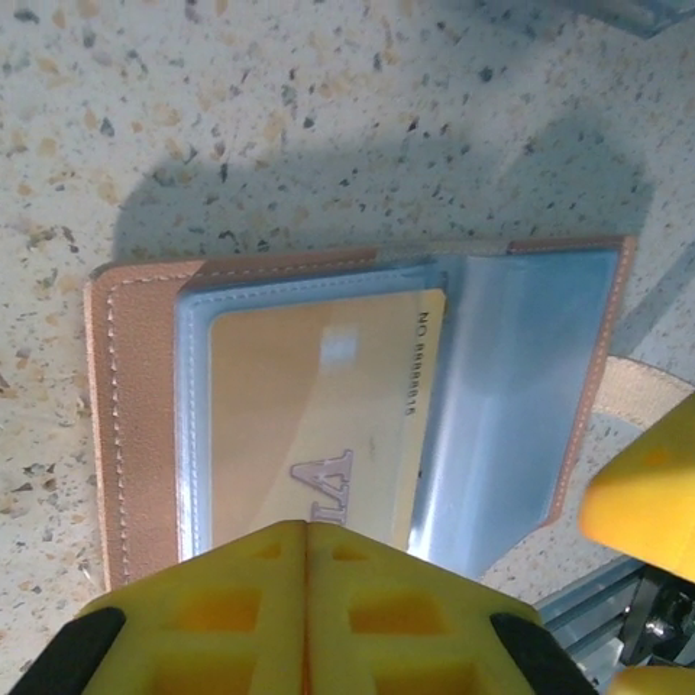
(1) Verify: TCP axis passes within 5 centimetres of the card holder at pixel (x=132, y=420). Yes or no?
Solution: Yes.
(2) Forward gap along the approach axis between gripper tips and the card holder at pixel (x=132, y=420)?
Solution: 16 millimetres.
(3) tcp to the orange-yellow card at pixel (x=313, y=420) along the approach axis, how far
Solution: 29 millimetres.
